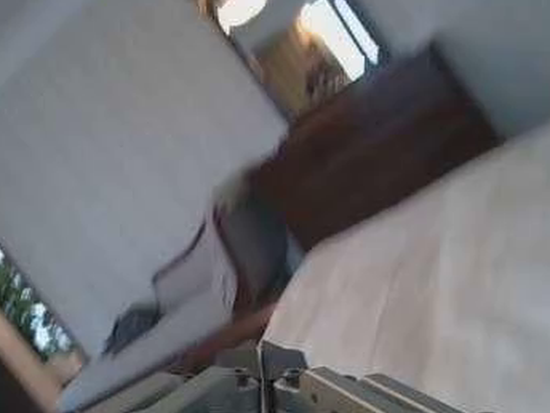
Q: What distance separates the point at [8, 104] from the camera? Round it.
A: Approximately 396 cm
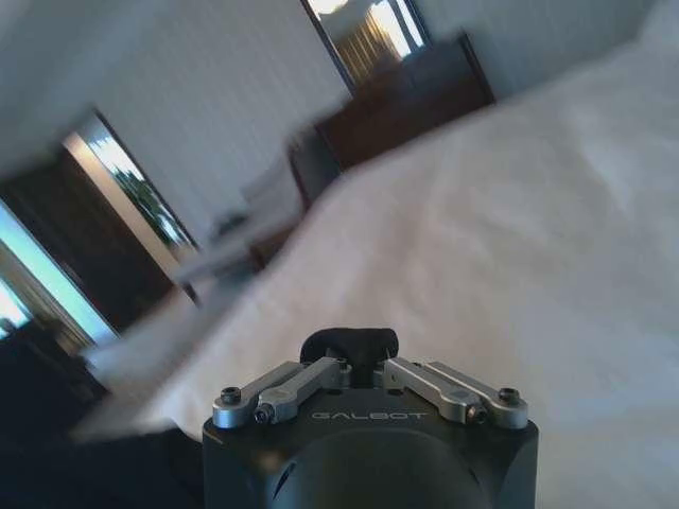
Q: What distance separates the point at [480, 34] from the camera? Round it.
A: Approximately 274 cm
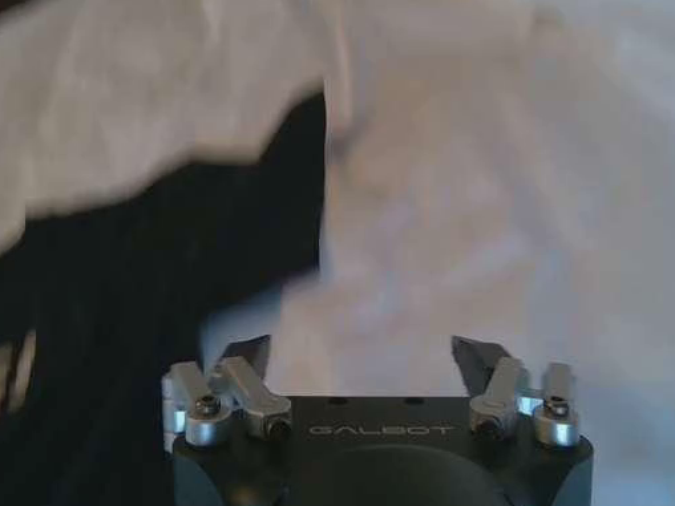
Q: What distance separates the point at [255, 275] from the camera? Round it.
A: Approximately 35 cm
